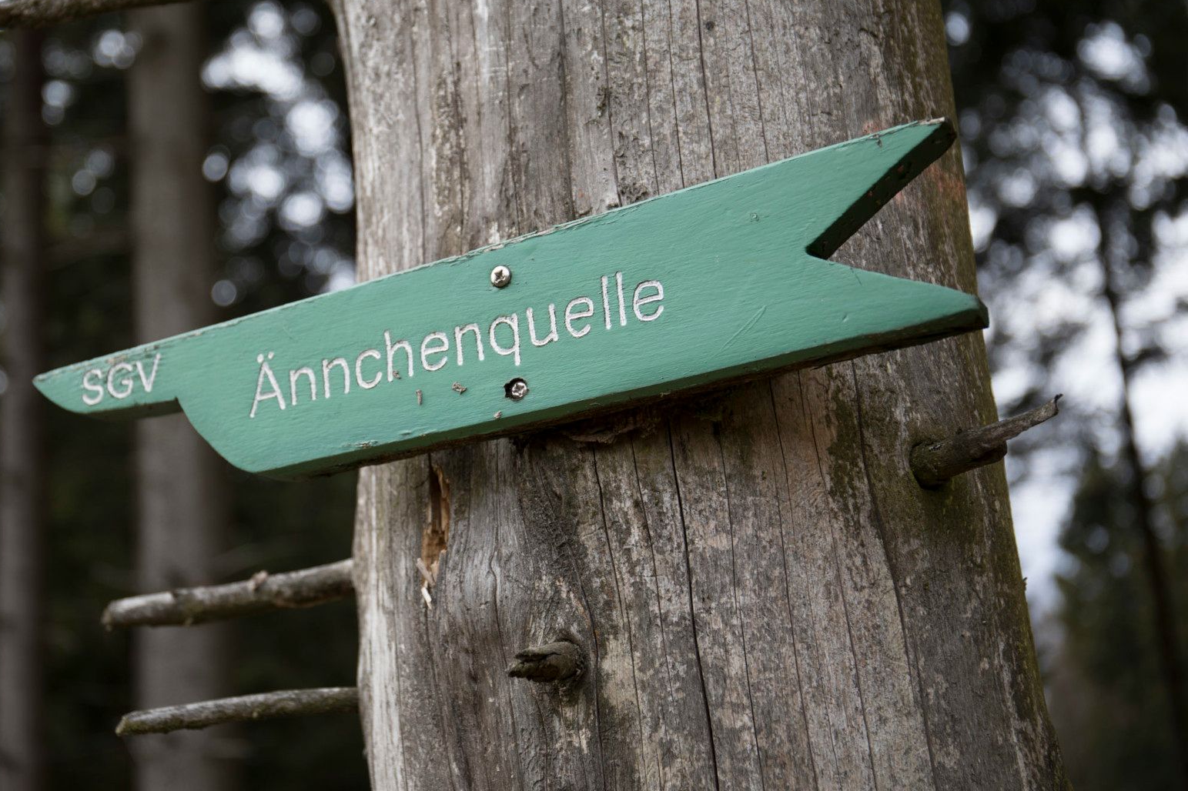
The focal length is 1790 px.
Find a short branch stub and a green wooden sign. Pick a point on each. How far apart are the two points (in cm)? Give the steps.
Short branch stub: at (974, 445), depth: about 88.2 cm
Green wooden sign: at (553, 320), depth: about 92.3 cm
Difference across the image: about 21.5 cm
Depth difference = 92.3 - 88.2 = 4.1 cm
Distance = sqrt(difference across the image^2 + depth difference^2) = sqrt(21.5^2 + 4.1^2) = 21.9 cm
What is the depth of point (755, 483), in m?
0.912
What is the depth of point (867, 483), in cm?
91.0
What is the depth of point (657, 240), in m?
0.906
